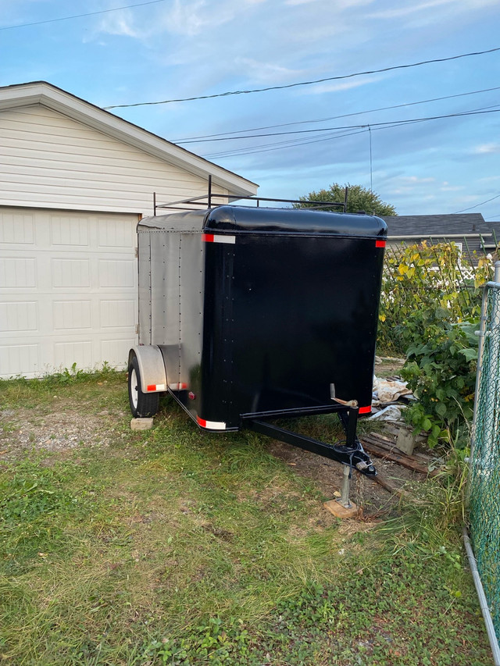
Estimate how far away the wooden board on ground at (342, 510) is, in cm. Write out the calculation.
Endpoints: (323, 507), (358, 511)
Physical size ≈ 25.1 cm
Size in the image = √((358 - 323)² + (511 - 507)²) = 35 px
Focal length ≈ 490 px
Depth = focal length × physical size / size in the image = 490 × 25.1 / 35 = 351.4 cm
